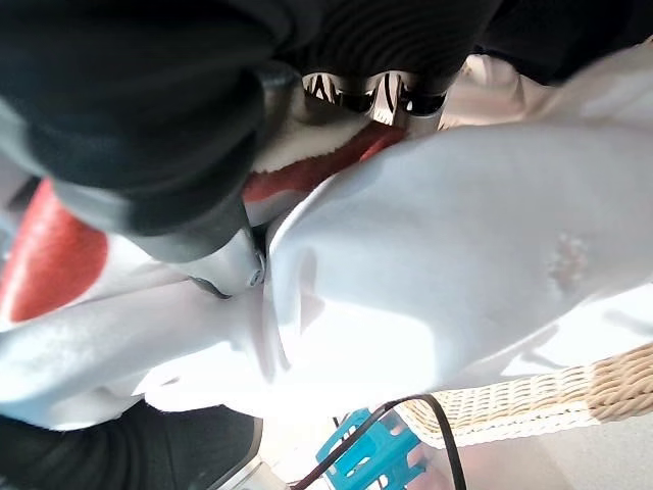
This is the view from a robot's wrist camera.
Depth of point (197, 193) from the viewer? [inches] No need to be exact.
Point (197, 193) sits about 2 in away.
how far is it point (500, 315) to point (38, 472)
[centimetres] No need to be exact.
Around 16 cm, point to point.
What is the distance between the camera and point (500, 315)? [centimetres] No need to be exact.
The depth is 9 cm.
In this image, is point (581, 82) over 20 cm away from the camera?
Nope
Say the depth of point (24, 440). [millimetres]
Estimated at 111 mm.
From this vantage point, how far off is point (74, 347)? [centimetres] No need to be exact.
That's 8 cm.
